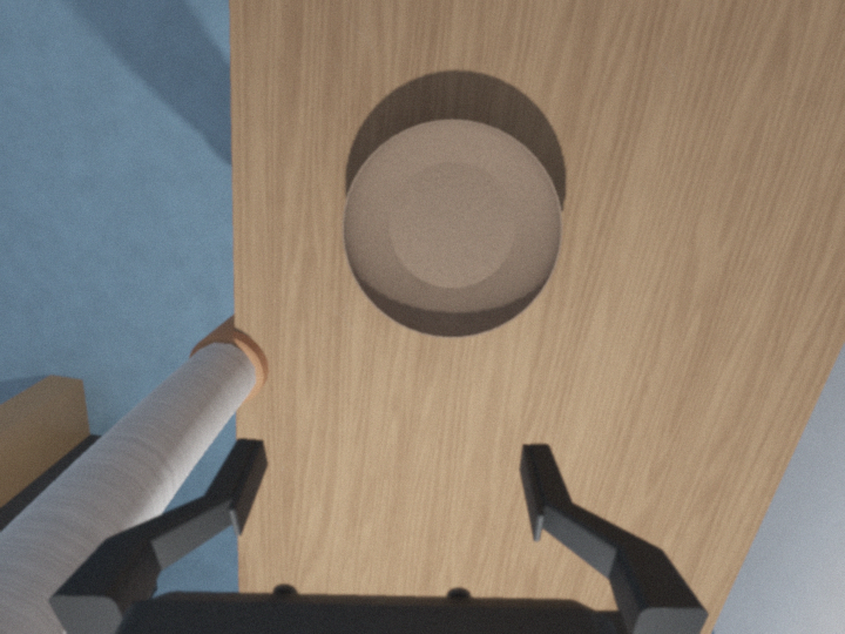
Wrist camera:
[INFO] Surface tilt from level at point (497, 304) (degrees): 50 degrees
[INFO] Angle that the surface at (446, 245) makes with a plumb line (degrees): 90 degrees
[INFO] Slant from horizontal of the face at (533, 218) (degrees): 42 degrees
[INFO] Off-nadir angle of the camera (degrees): 21 degrees
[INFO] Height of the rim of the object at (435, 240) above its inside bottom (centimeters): 5 centimeters
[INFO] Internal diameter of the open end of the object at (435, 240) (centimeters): 20 centimeters
